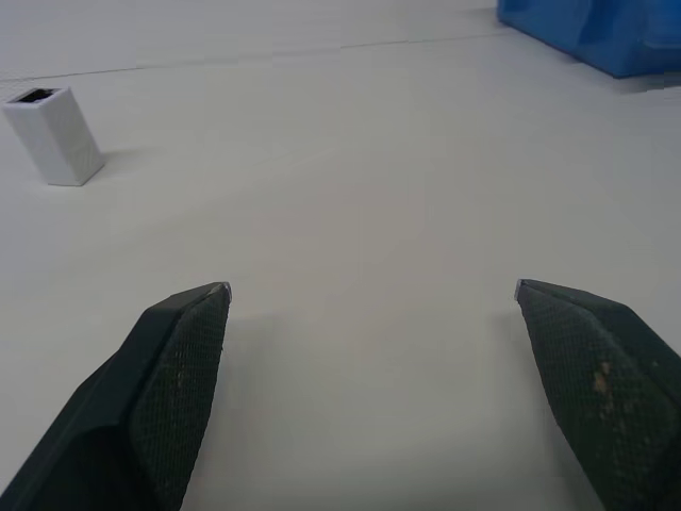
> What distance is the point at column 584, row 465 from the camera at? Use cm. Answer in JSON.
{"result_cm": 7.2}
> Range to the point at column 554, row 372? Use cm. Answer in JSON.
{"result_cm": 8.3}
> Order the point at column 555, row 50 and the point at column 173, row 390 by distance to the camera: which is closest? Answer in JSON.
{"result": "point at column 173, row 390"}
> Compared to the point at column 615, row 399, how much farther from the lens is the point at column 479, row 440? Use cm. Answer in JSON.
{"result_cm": 2.6}
